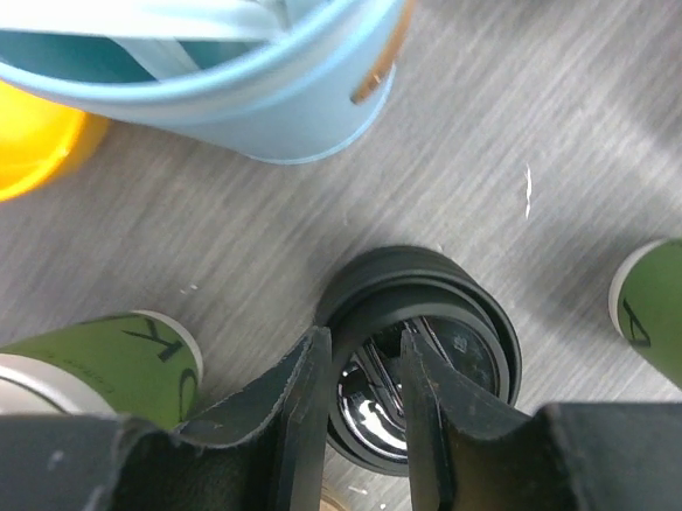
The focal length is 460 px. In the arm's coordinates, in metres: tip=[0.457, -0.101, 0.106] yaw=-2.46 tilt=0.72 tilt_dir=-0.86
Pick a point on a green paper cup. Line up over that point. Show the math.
Green paper cup: pixel (679, 292)
Going straight down, the gripper lands at: (365, 327)
Error right in the picture ≈ 0.123 m
Error up in the picture ≈ 0.011 m
Picture right, in the arm's axes = (cos(yaw), sin(yaw)) = (cos(-2.46), sin(-2.46)) = (-0.777, -0.630)
Picture up, in the arm's axes = (-sin(yaw), cos(yaw)) = (0.630, -0.777)
Move = error right × picture right + error up × picture up = 0.123 × (-0.777, -0.630) + 0.011 × (0.630, -0.777) = (-0.089, -0.086) m
Target = tip + move = (0.457, -0.101) + (-0.089, -0.086) = (0.368, -0.187) m
Distance to move = √((-0.089)² + (-0.086)²) = 0.124 m
Lined up before the move (within 0.02 m)? 0.124 ≥ 0.02, so no
